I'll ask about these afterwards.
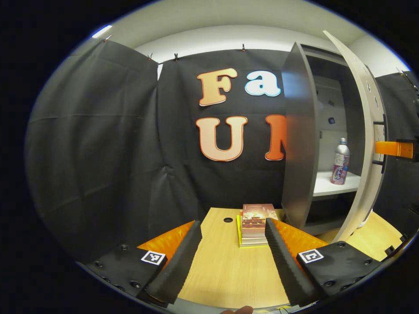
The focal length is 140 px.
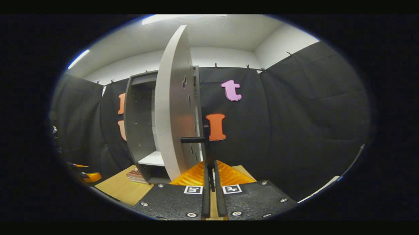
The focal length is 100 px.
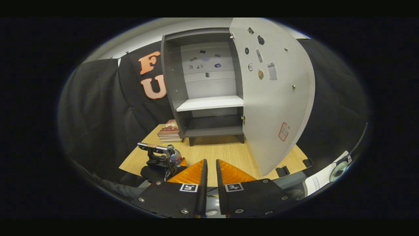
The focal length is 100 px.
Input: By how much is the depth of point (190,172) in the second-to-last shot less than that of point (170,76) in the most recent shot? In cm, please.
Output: 33.4
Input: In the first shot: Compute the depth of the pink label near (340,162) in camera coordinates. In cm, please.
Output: 35.7
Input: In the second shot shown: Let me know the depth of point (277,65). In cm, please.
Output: 81.8
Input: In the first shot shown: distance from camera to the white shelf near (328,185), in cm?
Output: 38.4
